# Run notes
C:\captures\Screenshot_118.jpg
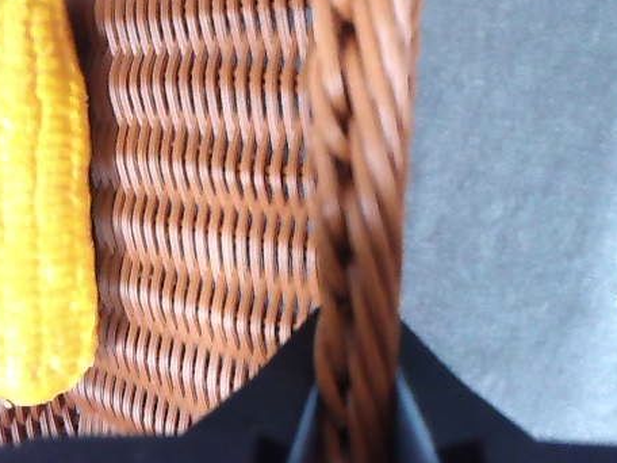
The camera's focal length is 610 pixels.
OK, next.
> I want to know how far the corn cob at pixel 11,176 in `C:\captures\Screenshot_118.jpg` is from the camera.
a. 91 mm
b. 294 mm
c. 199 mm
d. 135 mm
c.
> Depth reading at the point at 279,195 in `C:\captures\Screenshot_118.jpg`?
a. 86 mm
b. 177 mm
b.
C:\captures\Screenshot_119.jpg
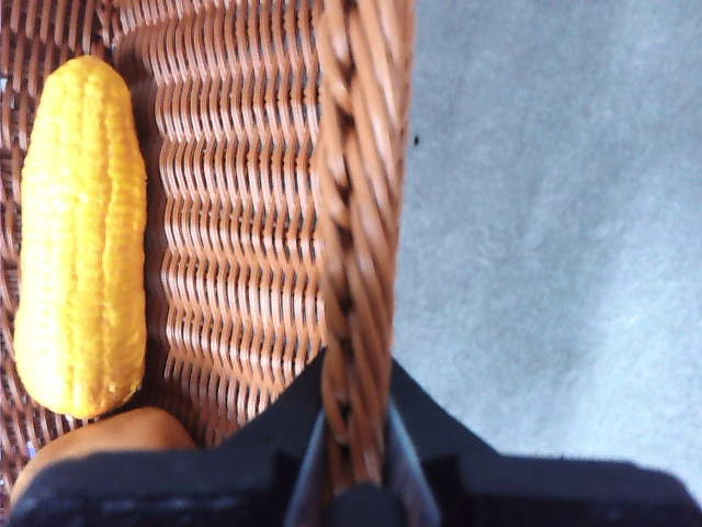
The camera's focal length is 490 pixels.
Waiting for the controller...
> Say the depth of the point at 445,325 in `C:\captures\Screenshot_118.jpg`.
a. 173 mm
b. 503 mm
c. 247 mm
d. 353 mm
c.
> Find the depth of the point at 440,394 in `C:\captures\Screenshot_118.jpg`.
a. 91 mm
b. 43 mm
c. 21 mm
a.
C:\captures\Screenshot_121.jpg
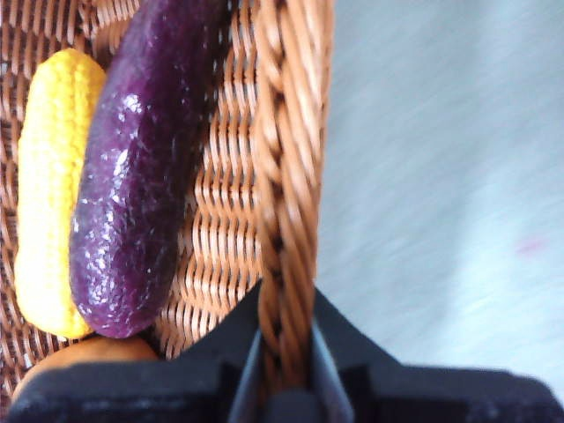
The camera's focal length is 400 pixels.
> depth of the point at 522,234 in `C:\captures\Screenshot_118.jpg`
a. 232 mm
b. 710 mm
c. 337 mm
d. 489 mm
a.
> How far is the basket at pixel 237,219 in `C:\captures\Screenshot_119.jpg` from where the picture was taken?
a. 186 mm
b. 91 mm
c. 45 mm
a.
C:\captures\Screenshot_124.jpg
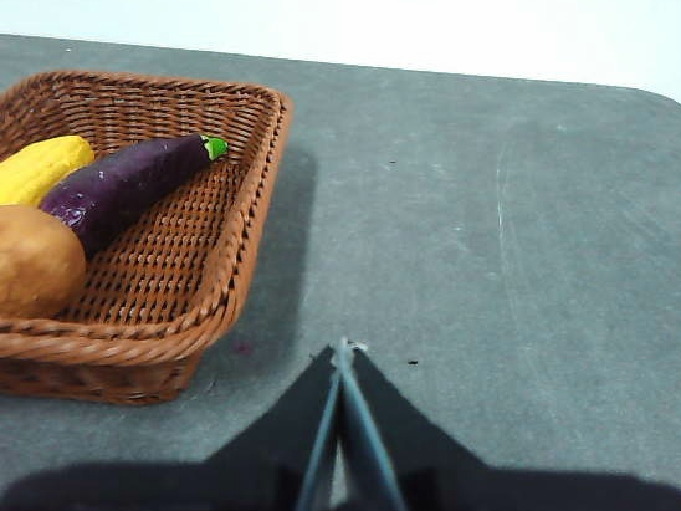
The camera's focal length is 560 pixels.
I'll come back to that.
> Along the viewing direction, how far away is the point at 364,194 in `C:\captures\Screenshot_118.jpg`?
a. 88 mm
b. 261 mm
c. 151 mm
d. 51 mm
a.
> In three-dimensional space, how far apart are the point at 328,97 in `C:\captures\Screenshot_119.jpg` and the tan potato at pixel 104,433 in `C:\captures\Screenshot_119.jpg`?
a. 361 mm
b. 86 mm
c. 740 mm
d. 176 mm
d.
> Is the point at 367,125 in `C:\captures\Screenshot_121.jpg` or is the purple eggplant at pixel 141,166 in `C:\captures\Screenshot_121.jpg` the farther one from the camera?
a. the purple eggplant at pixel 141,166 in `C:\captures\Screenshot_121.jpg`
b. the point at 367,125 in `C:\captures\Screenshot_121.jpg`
b.
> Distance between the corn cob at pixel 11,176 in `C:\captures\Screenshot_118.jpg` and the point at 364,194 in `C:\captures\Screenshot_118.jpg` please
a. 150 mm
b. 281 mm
a.
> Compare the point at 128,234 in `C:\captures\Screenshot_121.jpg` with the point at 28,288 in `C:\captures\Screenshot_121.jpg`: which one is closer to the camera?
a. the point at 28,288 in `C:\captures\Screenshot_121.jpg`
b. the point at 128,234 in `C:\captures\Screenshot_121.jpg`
b.
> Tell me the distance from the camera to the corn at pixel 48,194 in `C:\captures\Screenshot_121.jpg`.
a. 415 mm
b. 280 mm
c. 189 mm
c.
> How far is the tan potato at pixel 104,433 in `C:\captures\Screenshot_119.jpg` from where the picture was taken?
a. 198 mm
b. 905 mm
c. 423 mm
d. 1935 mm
a.
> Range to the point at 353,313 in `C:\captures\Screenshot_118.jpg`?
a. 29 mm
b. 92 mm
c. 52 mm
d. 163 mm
b.
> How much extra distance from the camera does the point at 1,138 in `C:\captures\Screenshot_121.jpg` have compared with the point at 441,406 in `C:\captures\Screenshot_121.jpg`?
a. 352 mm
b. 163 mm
b.
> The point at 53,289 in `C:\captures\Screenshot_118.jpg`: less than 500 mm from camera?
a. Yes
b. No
a.
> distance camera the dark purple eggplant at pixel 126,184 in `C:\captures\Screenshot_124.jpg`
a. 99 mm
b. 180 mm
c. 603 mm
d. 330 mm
d.
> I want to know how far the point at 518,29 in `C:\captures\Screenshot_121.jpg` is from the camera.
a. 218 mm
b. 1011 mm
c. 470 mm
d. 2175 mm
a.
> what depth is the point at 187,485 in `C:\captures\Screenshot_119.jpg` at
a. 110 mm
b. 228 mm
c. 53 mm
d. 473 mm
c.
